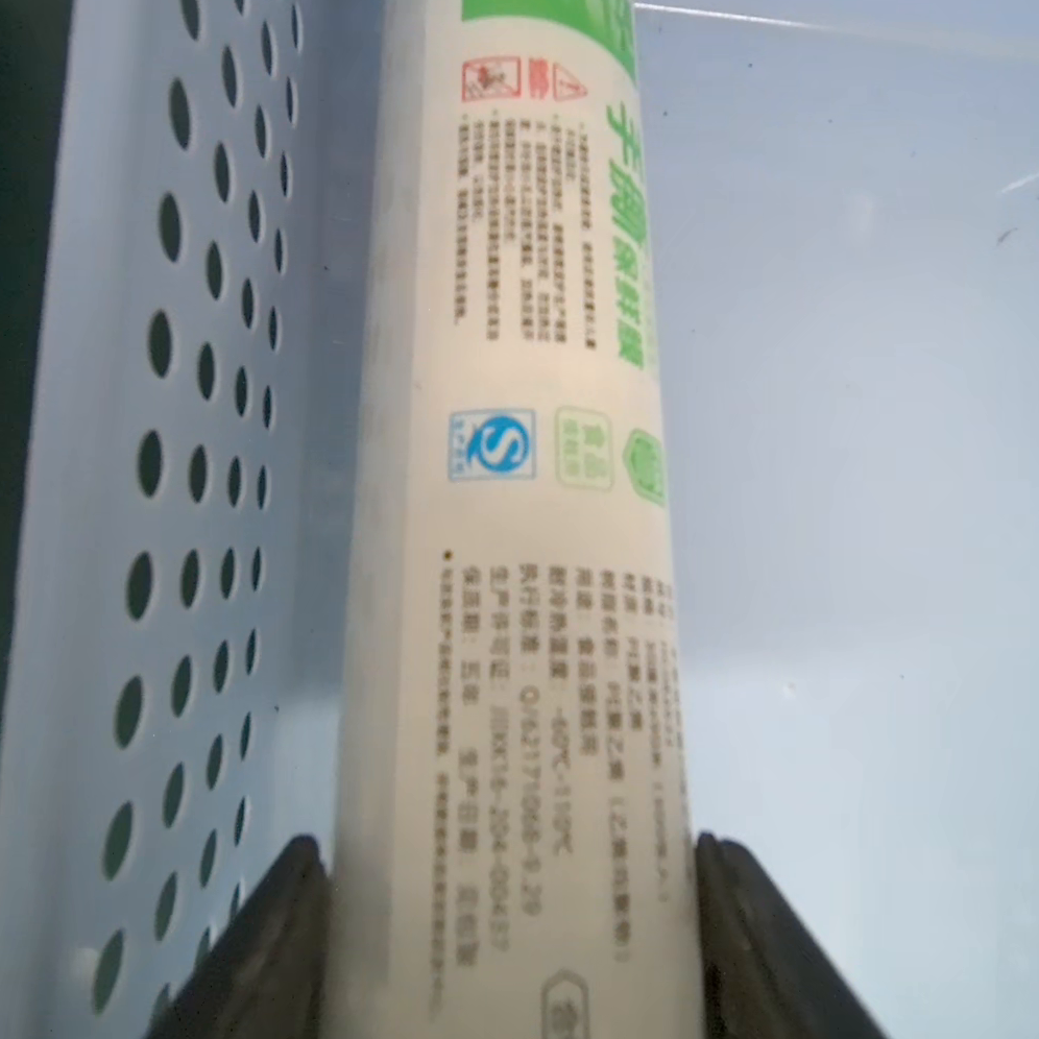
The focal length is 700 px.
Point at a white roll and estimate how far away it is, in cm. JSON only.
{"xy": [518, 964], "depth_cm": 7.2}
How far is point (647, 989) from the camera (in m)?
0.074
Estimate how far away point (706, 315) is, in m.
0.161
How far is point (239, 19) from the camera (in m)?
0.110
